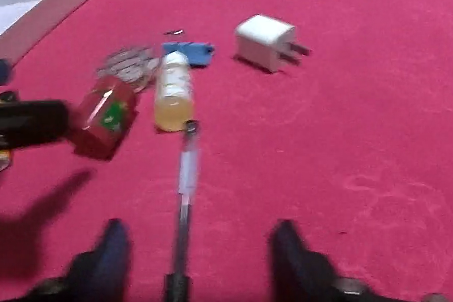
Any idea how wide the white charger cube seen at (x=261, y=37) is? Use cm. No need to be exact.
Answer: 4 centimeters
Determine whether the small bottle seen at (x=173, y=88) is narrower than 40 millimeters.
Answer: yes
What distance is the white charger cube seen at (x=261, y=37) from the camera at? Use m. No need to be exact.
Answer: 0.18 meters
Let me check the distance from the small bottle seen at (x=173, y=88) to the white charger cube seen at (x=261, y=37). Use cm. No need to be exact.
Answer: 6 centimeters
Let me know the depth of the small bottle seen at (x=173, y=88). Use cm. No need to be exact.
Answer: 17 centimeters
